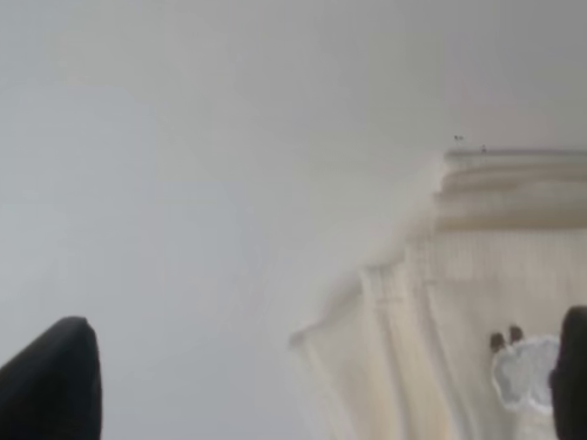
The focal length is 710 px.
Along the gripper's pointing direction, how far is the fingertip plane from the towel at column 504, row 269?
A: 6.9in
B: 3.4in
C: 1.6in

B

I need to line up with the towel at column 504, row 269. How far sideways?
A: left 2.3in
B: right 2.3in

B

